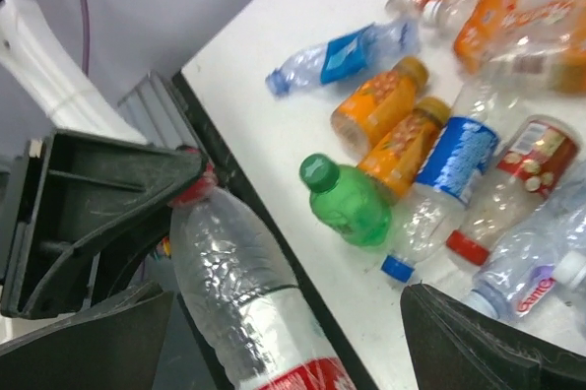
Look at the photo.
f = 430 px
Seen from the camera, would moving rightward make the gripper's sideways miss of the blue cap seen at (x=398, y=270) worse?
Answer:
no
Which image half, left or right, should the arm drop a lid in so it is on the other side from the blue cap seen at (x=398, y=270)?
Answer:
left
